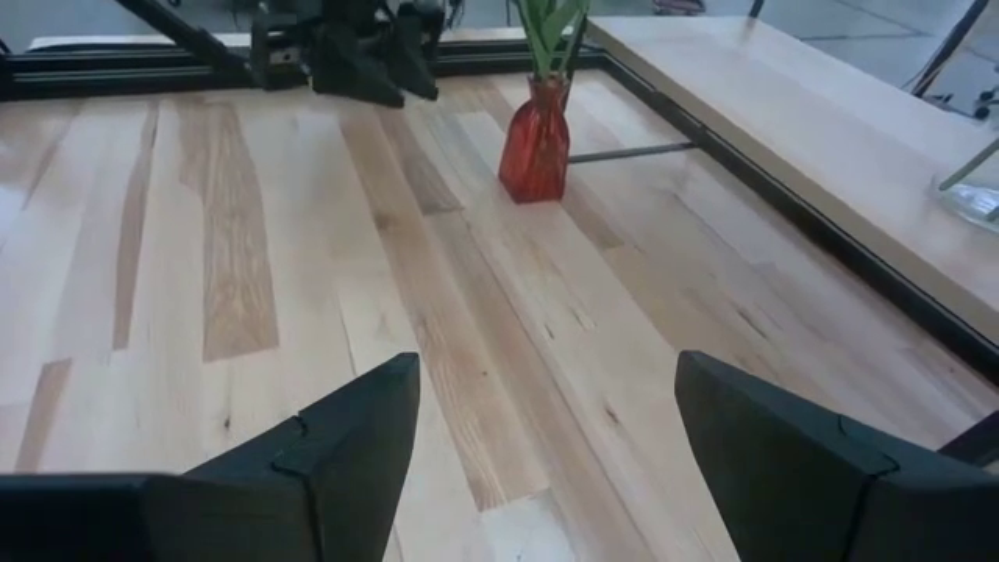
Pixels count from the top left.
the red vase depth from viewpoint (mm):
457
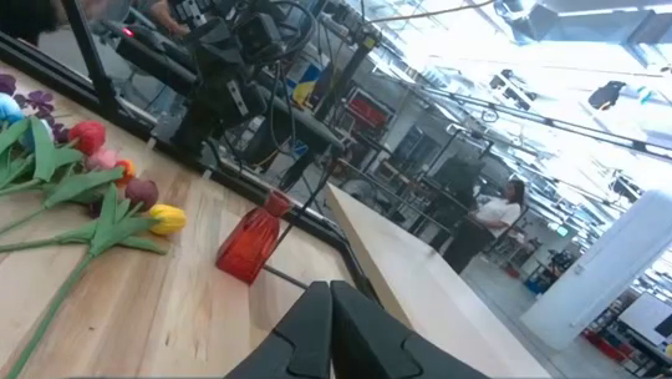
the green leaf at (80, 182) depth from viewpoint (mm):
406
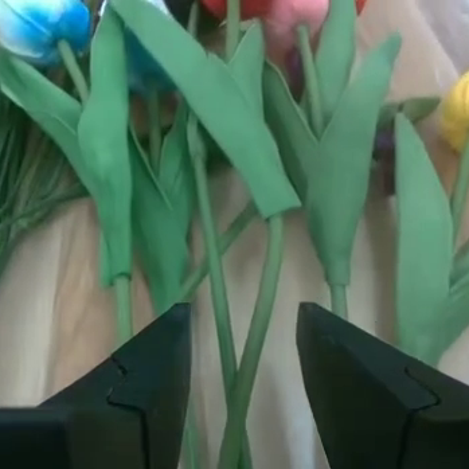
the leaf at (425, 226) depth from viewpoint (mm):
137
